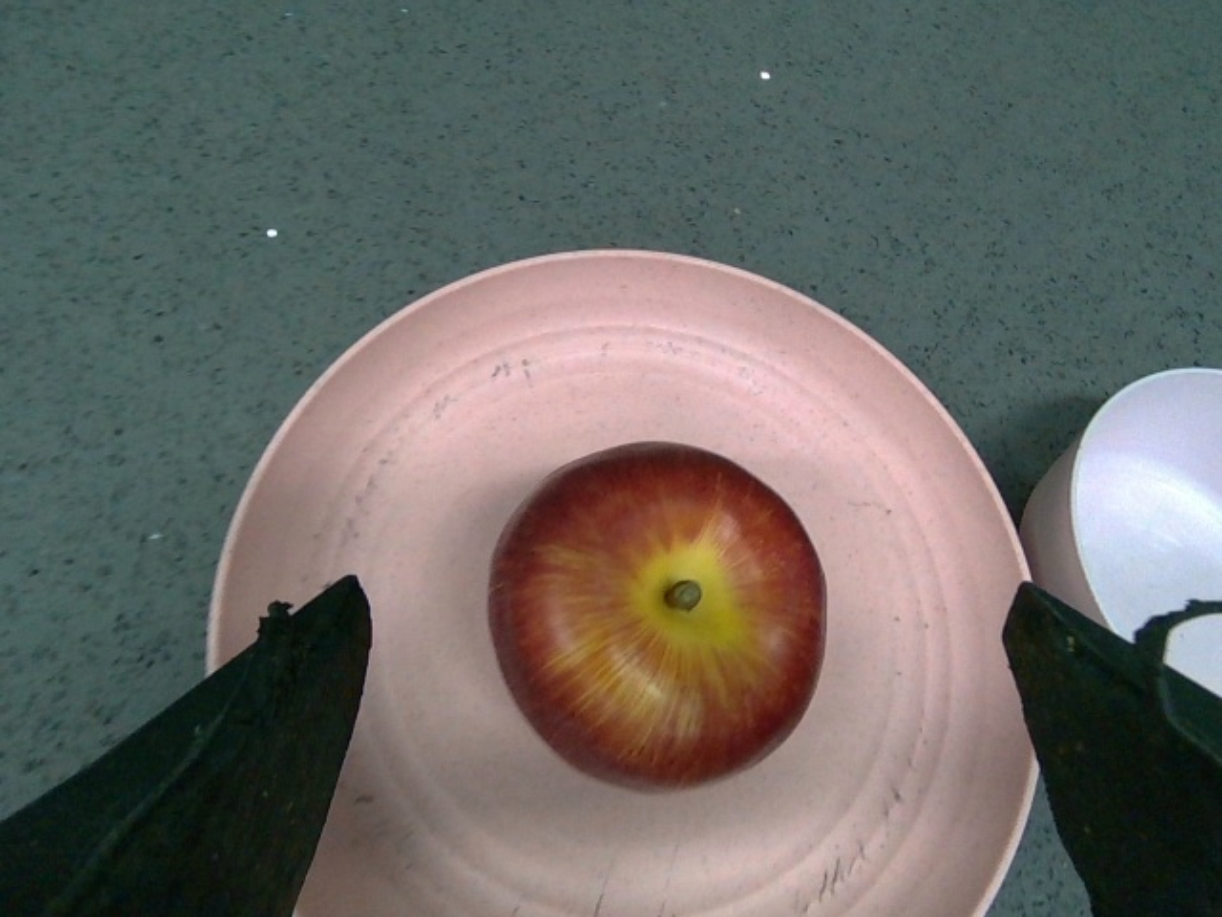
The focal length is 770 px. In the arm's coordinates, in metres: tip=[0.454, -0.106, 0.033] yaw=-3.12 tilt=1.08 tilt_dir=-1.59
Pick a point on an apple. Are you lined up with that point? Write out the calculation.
Apple: pixel (659, 593)
Where the gripper would land if lowered vertically: (635, 714)
Offset right in the image ≈ 0.004 m
Offset up in the image ≈ 0.022 m
Image right, in the arm's axes = (cos(yaw), sin(yaw)) = (cos(-3.12), sin(-3.12)) = (-1.000, -0.022)
Image up, in the arm's axes = (-sin(yaw), cos(yaw)) = (0.022, -1.000)
Move = offset right · image right + offset up · image up = 0.004 · (-1.000, -0.022) + 0.022 · (0.022, -1.000) = (-0.004, -0.022) m
Target = tip + move = (0.454, -0.106) + (-0.004, -0.022) = (0.450, -0.128) m
Distance to move = √((-0.004)² + (-0.022)²) = 0.022 m
Lined up (within 0.02 m)? 0.022 ≥ 0.02, so no
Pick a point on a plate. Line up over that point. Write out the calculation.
Plate: pixel (537, 363)
Where the gripper would land if lowered vertically: (635, 714)
Offset right in the image ≈ -0.025 m
Offset up in the image ≈ 0.119 m
Image right, in the arm's axes = (cos(yaw), sin(yaw)) = (cos(-3.12), sin(-3.12)) = (-1.000, -0.022)
Image up, in the arm's axes = (-sin(yaw), cos(yaw)) = (0.022, -1.000)
Move = offset right · image right + offset up · image up = -0.025 · (-1.000, -0.022) + 0.119 · (0.022, -1.000) = (0.028, -0.118) m
Target = tip + move = (0.454, -0.106) + (0.028, -0.118) = (0.482, -0.224) m
Distance to move = √(0.028² + (-0.118)²) = 0.121 m
Lined up already (within 0.02 m)? 0.121 ≥ 0.02, so no
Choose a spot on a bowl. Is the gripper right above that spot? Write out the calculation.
Bowl: pixel (1121, 520)
Where the gripper would land if lowered vertically: (635, 714)
Offset right in the image ≈ 0.177 m
Offset up in the image ≈ 0.085 m
Image right, in the arm's axes = (cos(yaw), sin(yaw)) = (cos(-3.12), sin(-3.12)) = (-1.000, -0.022)
Image up, in the arm's axes = (-sin(yaw), cos(yaw)) = (0.022, -1.000)
Move = offset right · image right + offset up · image up = 0.177 · (-1.000, -0.022) + 0.085 · (0.022, -1.000) = (-0.175, -0.089) m
Target = tip + move = (0.454, -0.106) + (-0.175, -0.089) = (0.279, -0.195) m
Distance to move = √((-0.175)² + (-0.089)²) = 0.196 m
Lined up (within 0.02 m)? 0.196 ≥ 0.02, so no
